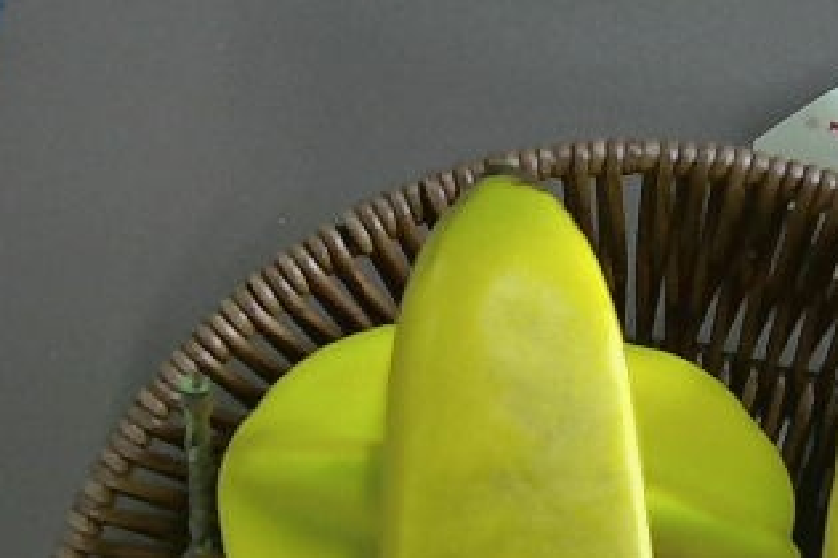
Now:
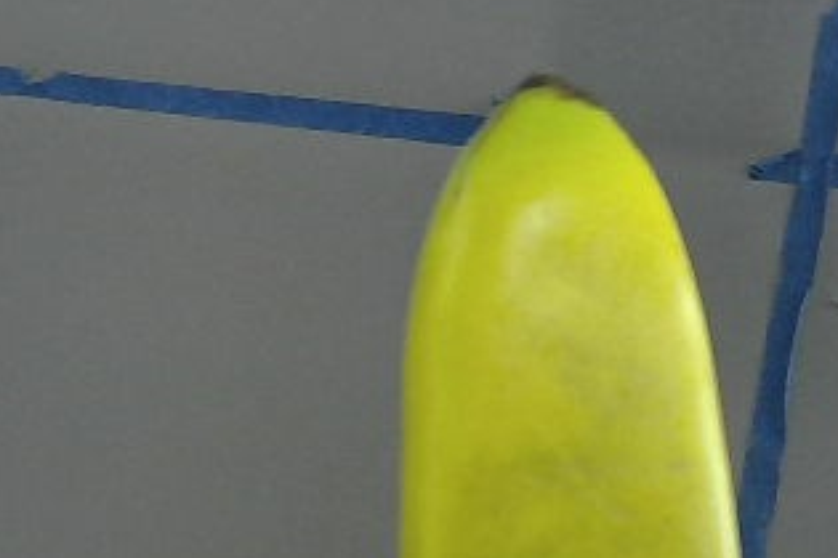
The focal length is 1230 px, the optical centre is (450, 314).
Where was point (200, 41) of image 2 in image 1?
out of view
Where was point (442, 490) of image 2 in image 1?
moved
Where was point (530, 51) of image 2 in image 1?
out of view
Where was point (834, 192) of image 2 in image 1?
out of view
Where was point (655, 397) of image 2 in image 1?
moved
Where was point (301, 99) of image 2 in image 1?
out of view
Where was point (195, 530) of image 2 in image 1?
out of view
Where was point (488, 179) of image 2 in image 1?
moved
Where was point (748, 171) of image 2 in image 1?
out of view
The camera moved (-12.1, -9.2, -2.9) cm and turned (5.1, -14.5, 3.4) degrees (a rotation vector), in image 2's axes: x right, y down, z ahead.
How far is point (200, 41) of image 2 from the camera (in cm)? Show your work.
Match in image 1: out of view, so can't triangulate
Estimated depth ≈ 41.5 cm
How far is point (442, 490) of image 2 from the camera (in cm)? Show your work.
Match in image 1: it moved, so can't triangulate
Estimated depth ≈ 12.9 cm
